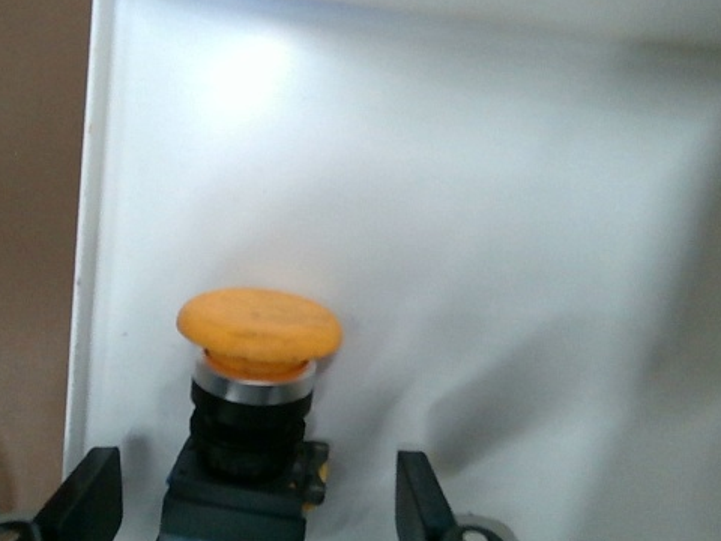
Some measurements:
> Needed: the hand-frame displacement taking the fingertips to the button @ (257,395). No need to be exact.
left by 0 cm, up by 3 cm and back by 2 cm
